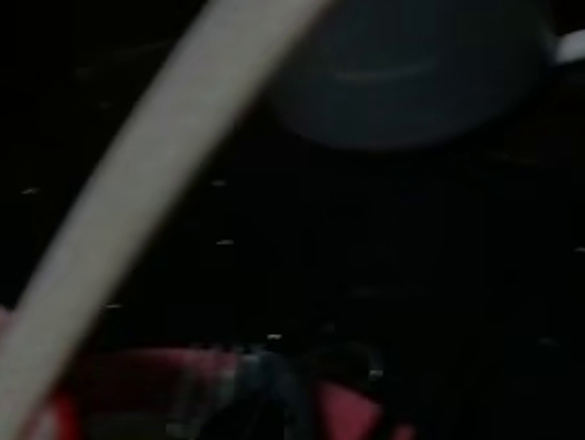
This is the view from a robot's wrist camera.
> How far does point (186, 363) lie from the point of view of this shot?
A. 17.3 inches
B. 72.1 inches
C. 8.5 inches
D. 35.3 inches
C
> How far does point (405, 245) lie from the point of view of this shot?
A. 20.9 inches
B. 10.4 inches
B
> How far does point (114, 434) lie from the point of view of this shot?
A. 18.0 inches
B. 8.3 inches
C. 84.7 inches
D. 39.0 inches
B
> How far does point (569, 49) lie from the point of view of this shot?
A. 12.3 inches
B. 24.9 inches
A
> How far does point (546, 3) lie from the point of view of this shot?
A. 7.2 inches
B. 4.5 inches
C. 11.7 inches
C
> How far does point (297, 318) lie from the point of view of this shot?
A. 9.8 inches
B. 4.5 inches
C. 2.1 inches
A
